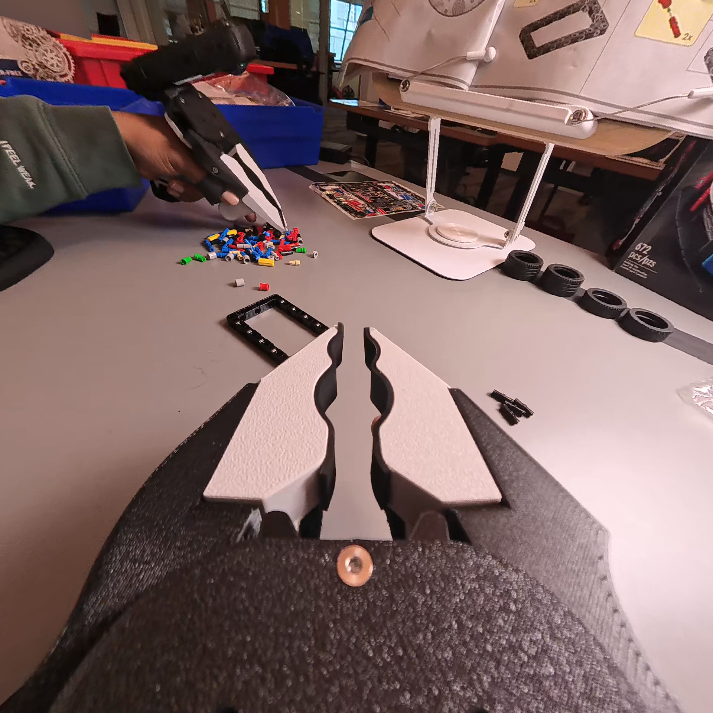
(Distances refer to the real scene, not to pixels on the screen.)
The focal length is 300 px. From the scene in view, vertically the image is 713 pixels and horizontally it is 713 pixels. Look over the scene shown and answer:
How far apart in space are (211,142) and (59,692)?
0.400 metres

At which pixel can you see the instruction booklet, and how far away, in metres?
(579,46), 0.258 metres

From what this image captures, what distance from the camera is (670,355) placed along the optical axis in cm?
29.9

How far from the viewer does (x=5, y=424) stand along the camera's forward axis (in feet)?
0.592

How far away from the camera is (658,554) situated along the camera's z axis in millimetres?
166

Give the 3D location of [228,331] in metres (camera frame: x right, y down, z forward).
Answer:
(-0.111, -0.021, 0.259)

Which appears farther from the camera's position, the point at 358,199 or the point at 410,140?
the point at 410,140

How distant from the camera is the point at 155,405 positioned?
0.200m

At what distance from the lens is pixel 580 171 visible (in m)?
1.501

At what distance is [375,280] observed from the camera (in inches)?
13.59

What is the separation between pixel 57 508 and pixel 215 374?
4.19 inches

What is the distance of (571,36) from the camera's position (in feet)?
0.850

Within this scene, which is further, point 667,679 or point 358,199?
point 358,199

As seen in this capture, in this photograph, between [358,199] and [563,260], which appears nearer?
[563,260]

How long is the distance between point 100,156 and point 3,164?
7.2cm

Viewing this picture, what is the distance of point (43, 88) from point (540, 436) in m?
0.848

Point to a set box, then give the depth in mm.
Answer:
(663, 247), 377 mm

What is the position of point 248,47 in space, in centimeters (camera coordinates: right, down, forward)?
(-9.9, -28.3, 27.5)

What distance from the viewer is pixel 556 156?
141.8 cm

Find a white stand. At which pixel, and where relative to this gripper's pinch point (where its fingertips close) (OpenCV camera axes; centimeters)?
[455, 243], offset (14.0, -14.7, 27.2)
